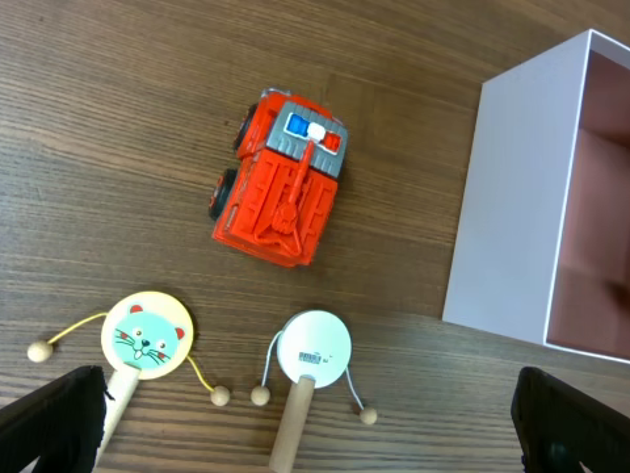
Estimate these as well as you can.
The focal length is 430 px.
> Tell which is farther away: pixel (8, 443) or pixel (481, 373). Answer in a sentence.
Comparing how far pixel (8, 443) and pixel (481, 373) are from the camera, the farther is pixel (481, 373).
> does pixel (461, 330) sit further than 60 centimetres away from the lens
no
> How far away does pixel (214, 107) sit from the point where this was shot? Answer in a sentence.
Pixel (214, 107) is at a depth of 27 centimetres.
> I'd like the distance from the camera to pixel (152, 155). Answer in a sentence.
The depth of pixel (152, 155) is 26 centimetres.
